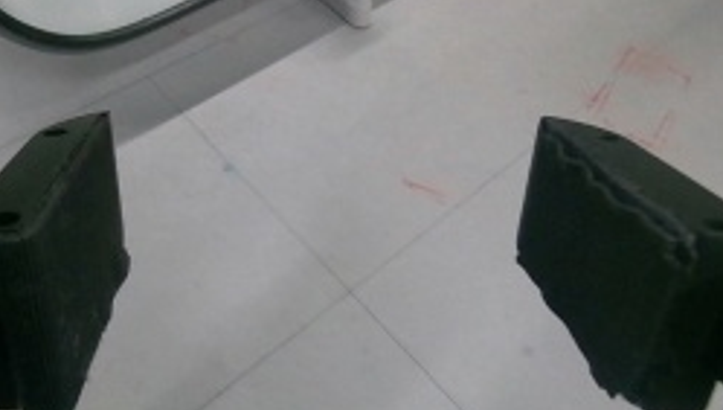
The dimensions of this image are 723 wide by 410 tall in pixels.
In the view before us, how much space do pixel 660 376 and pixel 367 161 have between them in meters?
0.119

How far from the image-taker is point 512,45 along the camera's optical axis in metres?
0.236

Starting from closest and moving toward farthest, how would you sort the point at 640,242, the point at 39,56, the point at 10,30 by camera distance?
the point at 640,242
the point at 10,30
the point at 39,56

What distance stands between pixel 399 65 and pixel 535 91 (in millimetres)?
48

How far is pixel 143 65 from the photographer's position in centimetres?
19.5

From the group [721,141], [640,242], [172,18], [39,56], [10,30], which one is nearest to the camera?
[640,242]

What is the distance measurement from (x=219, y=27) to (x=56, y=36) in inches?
2.78

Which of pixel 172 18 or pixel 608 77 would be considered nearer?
pixel 172 18

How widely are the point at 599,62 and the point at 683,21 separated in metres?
0.051

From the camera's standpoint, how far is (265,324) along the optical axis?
15.7cm

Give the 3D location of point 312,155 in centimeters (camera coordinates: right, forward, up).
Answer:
(-1.5, 18.9, 1.5)

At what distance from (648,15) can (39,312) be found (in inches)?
10.17

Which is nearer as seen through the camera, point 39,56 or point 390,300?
point 390,300

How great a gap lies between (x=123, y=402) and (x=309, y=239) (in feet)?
0.210

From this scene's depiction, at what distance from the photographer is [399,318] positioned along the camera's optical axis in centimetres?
16.6

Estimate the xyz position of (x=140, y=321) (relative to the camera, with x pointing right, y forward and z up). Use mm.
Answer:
(-55, 150, -29)

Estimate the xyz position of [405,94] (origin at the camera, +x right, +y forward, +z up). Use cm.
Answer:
(1.3, 21.2, 3.6)

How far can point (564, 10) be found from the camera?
10.01 inches

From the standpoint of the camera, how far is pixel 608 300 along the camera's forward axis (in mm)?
90

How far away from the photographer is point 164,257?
160mm

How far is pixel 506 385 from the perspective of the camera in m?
0.163

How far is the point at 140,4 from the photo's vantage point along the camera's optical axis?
6.35 inches

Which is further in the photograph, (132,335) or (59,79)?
(59,79)
